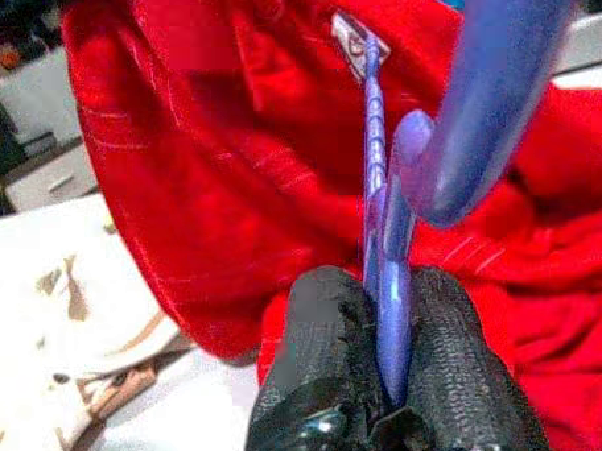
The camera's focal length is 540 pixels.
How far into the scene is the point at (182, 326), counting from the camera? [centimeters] ~30.3 centimetres
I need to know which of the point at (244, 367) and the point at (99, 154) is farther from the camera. the point at (244, 367)
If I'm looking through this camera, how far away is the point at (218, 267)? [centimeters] ~28.5 centimetres
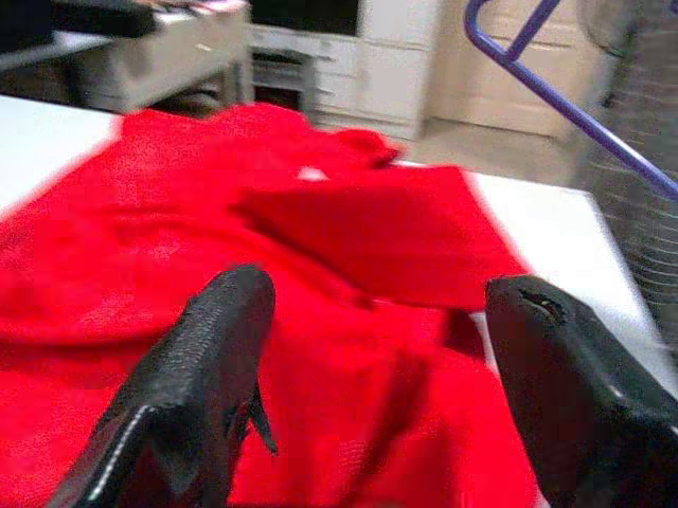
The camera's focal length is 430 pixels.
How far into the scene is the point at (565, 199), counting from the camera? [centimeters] ~38.8 centimetres
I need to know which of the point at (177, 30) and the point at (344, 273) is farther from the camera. the point at (177, 30)
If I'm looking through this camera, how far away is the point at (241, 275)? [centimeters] ~8.7 centimetres
